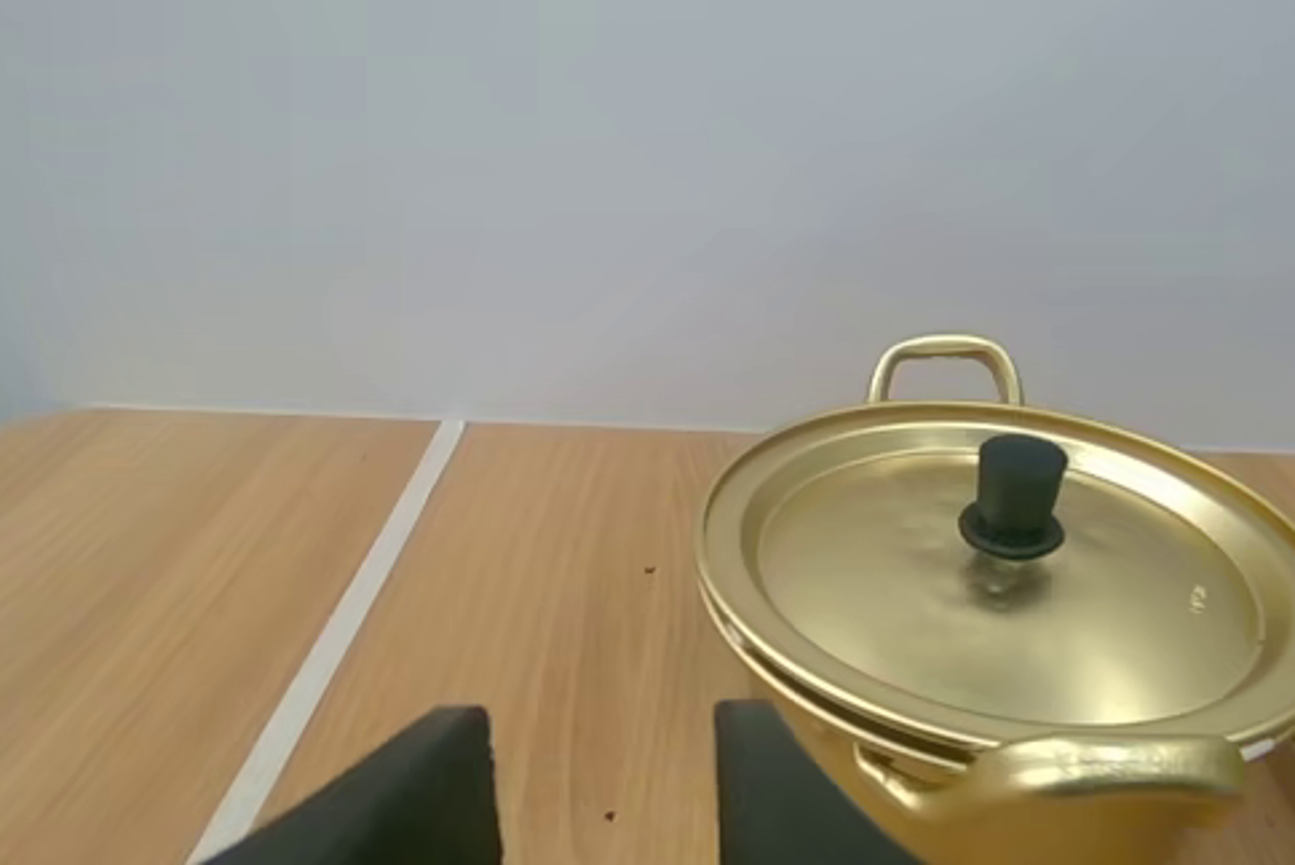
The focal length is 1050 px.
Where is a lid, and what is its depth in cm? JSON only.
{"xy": [961, 587], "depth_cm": 26.9}
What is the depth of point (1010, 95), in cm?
40.8
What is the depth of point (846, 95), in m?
0.41
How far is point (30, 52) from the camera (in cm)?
42.2
